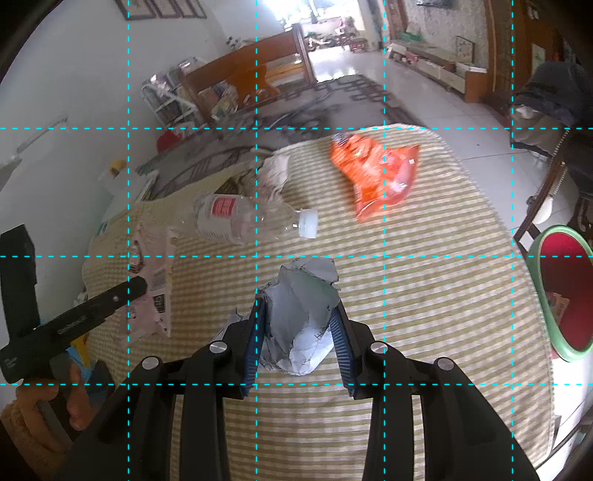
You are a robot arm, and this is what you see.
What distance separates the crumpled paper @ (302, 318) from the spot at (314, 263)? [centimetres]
approximately 2.9 centimetres
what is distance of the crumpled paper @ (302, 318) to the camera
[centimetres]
approximately 10.1 centimetres
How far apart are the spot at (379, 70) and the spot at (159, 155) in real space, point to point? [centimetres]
approximately 317.9 centimetres
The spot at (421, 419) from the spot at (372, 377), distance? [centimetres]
approximately 13.8 centimetres
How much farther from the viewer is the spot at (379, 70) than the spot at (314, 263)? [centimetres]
approximately 218.3 centimetres
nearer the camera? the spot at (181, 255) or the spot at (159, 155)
the spot at (181, 255)
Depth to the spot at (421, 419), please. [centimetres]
approximately 12.6 centimetres
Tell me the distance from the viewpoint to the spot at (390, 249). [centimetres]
approximately 22.0 centimetres
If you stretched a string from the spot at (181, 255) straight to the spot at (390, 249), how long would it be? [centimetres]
approximately 28.9 centimetres
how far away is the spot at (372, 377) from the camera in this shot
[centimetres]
approximately 6.4 centimetres
